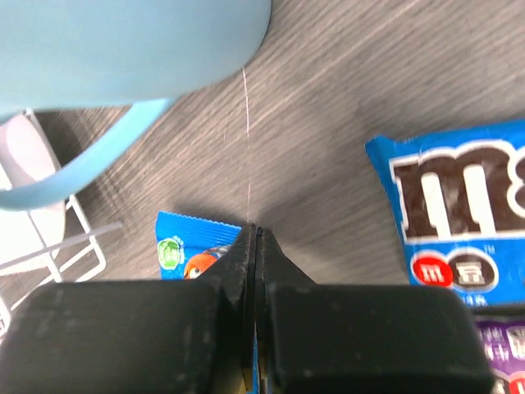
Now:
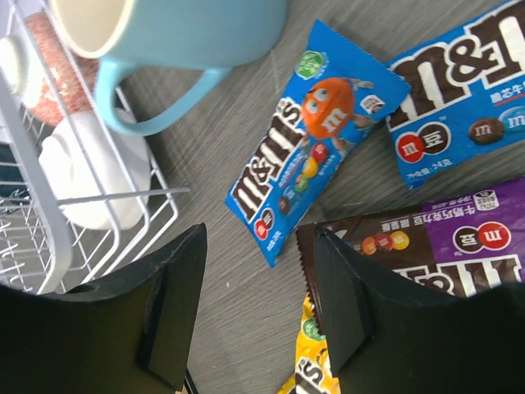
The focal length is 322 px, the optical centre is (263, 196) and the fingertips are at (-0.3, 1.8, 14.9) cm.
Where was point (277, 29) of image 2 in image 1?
[259, 38]
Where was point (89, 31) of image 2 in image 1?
out of view
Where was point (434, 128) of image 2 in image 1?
[475, 258]
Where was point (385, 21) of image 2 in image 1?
[414, 69]
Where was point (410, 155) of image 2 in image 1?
[431, 282]
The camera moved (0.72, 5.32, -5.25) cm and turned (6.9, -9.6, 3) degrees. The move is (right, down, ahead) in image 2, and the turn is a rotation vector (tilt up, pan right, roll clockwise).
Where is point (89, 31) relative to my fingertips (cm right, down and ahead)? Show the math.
Same point in image 1: out of view, so can't triangulate
Estimated depth: about 15.0 cm
Right of the camera = (x - centre x) * depth / focal length = (89 - 263) * 15.0 / 322 = -8.1 cm
Down from the camera = (y - centre y) * depth / focal length = (31 - 196) * 15.0 / 322 = -7.7 cm
Offset = (right, down, depth) - fingertips = (-8.1, -7.7, 15.0) - (-0.3, 1.8, 14.9) = (-7.8, -9.5, 0.1) cm
Would closing now pinch that exact spot? no
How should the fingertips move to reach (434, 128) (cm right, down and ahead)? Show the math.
Same point in image 1: (475, 258)
Lens distortion: small
Without the rotation = (475, 258) rotated by (-6.9, 9.6, -3) degrees = (577, 297)
Disparity in y = 297 - 128 = 169 px
Pixels from centre = 297 - 196 = 101 px
Depth = (focal length * move down - pixels from centre * move ahead) / disparity = (322 * 5.32 - 101 * (-5.25)) / 169 = (1713.04 - (-530.25)) / 169 = 2243.29 / 169 = 13.3 cm
Right of the camera = (x - centre x) * depth / focal length = (434 - 263) * 13.3 / 322 = 7.1 cm
Down from the camera = (y - centre y) * depth / focal length = (128 - 196) * 13.3 / 322 = -2.8 cm
Offset = (right, down, depth) - fingertips = (7.1, -2.8, 13.3) - (-0.3, 1.8, 14.9) = (7.4, -4.6, -1.6) cm
Would closing now pinch that exact spot? no
